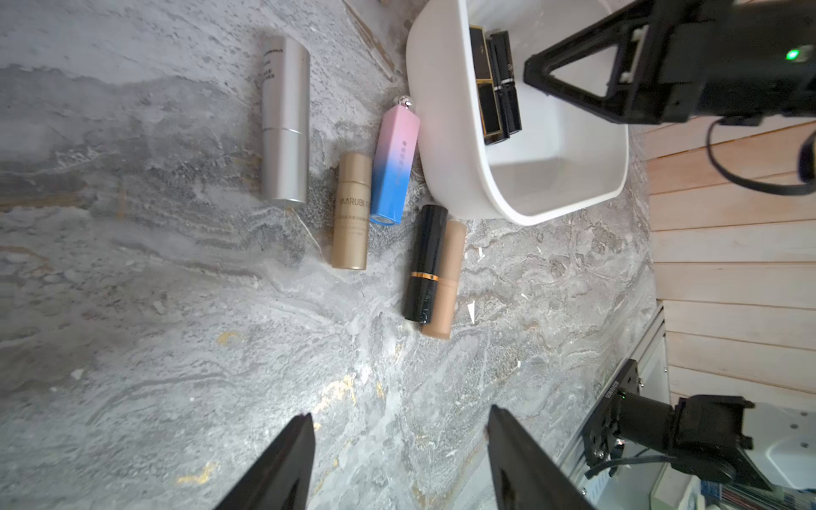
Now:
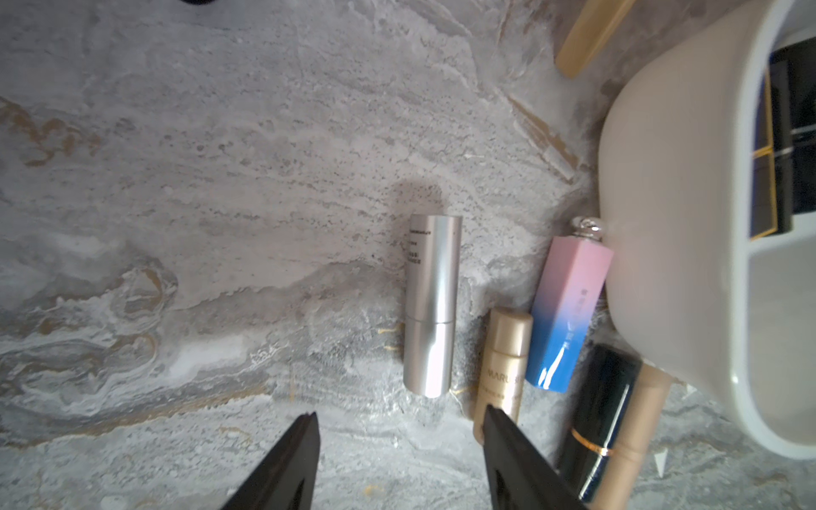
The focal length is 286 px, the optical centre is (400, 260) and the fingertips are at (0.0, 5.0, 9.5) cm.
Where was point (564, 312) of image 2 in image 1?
[393, 156]
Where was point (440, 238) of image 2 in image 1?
[291, 57]
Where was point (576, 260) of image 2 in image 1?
[397, 119]
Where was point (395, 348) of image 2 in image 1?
[251, 181]
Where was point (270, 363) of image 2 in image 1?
[88, 169]
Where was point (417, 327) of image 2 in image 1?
[272, 135]
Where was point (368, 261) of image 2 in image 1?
[220, 87]
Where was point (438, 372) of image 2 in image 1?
[292, 175]
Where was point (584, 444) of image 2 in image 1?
[418, 276]
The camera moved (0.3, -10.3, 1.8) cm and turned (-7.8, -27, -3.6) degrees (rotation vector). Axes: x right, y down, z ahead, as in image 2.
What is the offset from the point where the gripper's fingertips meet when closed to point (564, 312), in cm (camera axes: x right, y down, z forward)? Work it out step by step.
In image 1: (393, 156)
Lens distortion: small
Without the rotation = (393, 156) rotated by (7.8, 27, 3.6) degrees = (552, 97)
Shift in y = 97 - 312 = -215 px
Pixels from centre = 97 - 260 = -163 px
Depth = (focal length * move down - pixels from centre * move ahead) / shift = (286 * (-10.3) - (-163) * 1.8) / (-215) = (-2945.8 - (-293.4)) / (-215) = -2652.4 / (-215) = 12.3 cm
Right of the camera ≈ 7.0 cm
Down from the camera ≈ 2.1 cm
Offset = (right, down, depth) - fingertips = (7.0, 2.1, 12.3) - (0.0, 5.0, 9.5) = (7.0, -2.9, 2.8) cm
Between the fingers? no
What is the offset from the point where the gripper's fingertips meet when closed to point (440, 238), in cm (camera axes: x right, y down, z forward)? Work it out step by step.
In image 1: (291, 57)
Lens distortion: small
Without the rotation = (291, 57) rotated by (7.8, 27, 3.6) degrees = (442, 3)
Shift in y = 3 - 238 = -235 px
Pixels from centre = 3 - 260 = -257 px
Depth = (focal length * move down - pixels from centre * move ahead) / shift = (286 * (-10.3) - (-257) * 1.8) / (-235) = (-2945.8 - (-462.6)) / (-235) = -2483.2 / (-235) = 10.6 cm
Right of the camera = (x - centre x) * depth / focal length = (440 - 400) * 10.6 / 286 = 1.5 cm
Down from the camera = (y - centre y) * depth / focal length = (238 - 260) * 10.6 / 286 = -0.8 cm
Offset = (right, down, depth) - fingertips = (1.5, -0.8, 10.6) - (0.0, 5.0, 9.5) = (1.5, -5.8, 1.1) cm
Between the fingers? no
